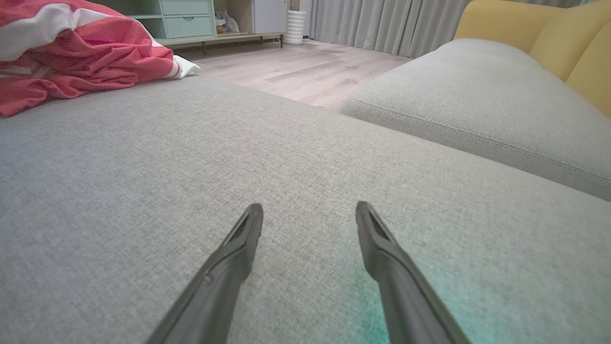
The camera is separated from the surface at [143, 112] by 22.3 cm.
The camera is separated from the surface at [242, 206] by 12.8 cm.
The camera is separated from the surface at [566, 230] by 13.6 cm.
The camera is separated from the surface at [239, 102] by 27.3 cm.
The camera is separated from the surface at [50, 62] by 24.7 cm.
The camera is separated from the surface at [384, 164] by 17.8 cm.
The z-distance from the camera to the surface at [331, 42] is 341.1 cm.
